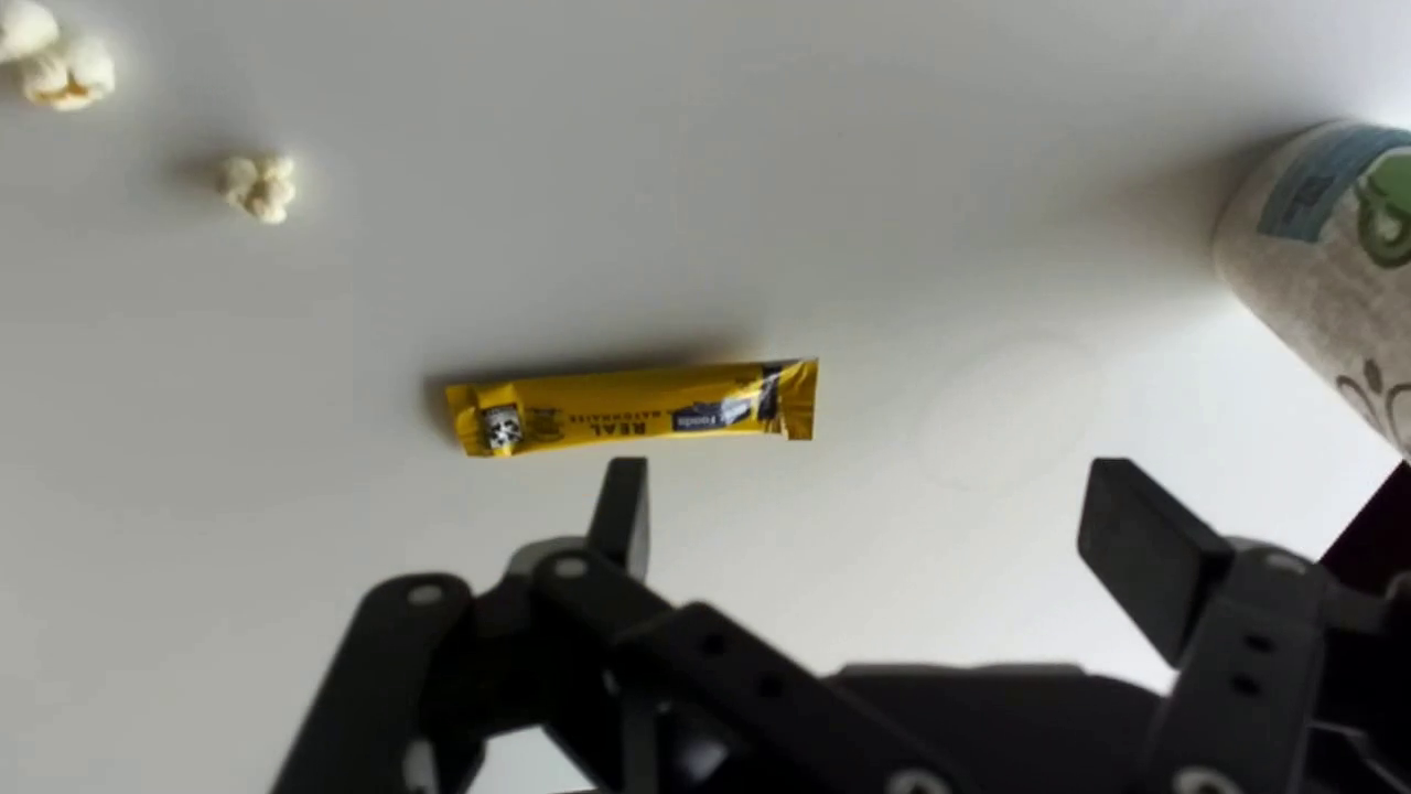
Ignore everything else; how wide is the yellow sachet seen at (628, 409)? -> 21 millimetres
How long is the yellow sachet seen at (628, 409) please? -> 107 millimetres
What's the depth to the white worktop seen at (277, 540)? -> 261 millimetres
